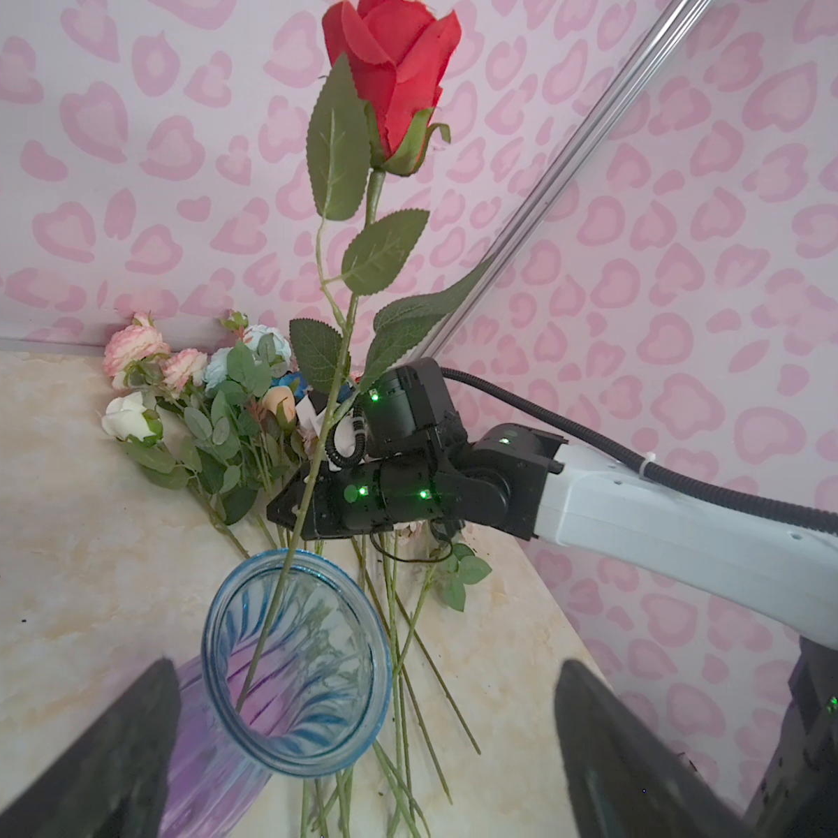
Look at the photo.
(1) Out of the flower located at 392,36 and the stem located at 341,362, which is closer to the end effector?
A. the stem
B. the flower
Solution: A. the stem
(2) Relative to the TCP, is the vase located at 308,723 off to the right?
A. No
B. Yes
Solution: A. No
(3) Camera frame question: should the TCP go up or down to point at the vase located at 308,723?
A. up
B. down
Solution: B. down
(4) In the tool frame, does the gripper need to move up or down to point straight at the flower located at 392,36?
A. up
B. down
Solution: A. up
